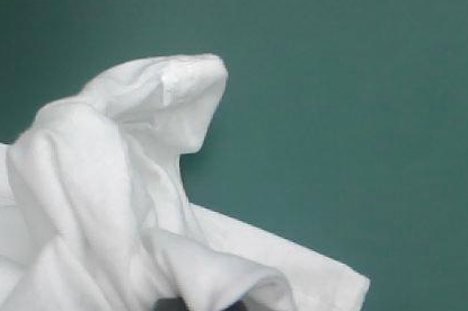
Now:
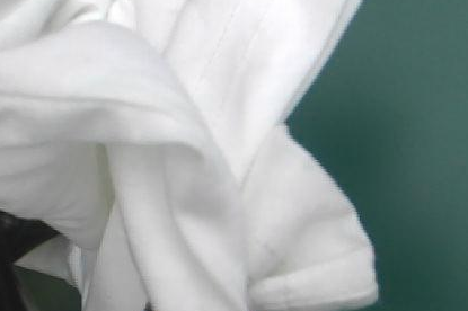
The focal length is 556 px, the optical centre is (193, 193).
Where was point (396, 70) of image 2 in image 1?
[66, 51]
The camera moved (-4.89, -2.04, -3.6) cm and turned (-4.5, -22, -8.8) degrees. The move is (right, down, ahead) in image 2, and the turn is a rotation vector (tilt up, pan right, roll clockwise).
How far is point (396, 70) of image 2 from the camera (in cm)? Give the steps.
In image 1: (66, 51)
Lens distortion: small
With the camera's turn undone = (66, 51) rotated by (4.5, 22, 8.8) degrees = (308, 2)
Shift in x = 308 - 396 = -88 px
Pixels from centre = 308 - 193 = 115 px
Depth = (focal length · move right - pixels from centre · move ahead) / shift = (556 · (-4.89) - 115 · (-3.6)) / (-88) = (-2718.84 - (-414)) / (-88) = -2304.84 / (-88) = 26.2 cm
